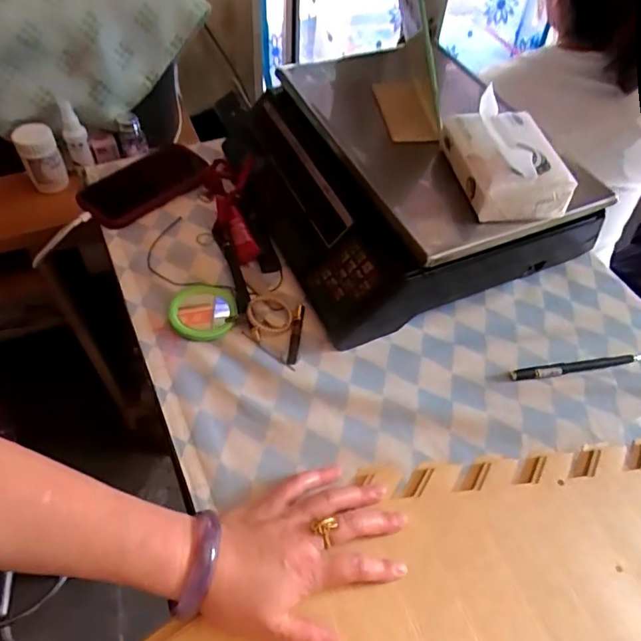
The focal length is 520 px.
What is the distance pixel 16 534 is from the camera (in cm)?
30.9

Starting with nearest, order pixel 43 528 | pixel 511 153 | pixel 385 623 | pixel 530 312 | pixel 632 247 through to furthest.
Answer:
pixel 43 528, pixel 385 623, pixel 511 153, pixel 530 312, pixel 632 247

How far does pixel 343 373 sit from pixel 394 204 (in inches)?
9.32

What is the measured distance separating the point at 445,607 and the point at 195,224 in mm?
478

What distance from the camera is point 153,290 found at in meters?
0.55

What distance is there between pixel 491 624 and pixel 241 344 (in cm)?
31.5

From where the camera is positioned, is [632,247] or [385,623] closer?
[385,623]

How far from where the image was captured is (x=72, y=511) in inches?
12.89

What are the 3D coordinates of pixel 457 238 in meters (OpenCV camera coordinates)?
(0.130, -0.078, 0.495)

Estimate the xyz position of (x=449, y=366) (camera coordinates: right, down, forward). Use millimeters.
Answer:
(128, 45, 516)

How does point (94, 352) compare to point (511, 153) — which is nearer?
point (511, 153)

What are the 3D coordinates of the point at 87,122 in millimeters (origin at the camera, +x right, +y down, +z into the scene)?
(-390, -332, 872)

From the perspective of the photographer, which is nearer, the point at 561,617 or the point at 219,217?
the point at 561,617

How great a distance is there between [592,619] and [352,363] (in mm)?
276

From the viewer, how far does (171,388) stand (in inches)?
18.93

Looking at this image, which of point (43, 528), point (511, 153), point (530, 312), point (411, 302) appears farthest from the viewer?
point (530, 312)

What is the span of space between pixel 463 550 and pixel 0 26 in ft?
2.86

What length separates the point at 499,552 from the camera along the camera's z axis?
405mm

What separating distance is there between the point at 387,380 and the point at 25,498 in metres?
0.31

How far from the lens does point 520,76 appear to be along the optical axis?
0.84m

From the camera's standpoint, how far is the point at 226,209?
62.2 cm

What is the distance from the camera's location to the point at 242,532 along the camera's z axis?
1.236ft

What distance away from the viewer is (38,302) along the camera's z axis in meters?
1.19
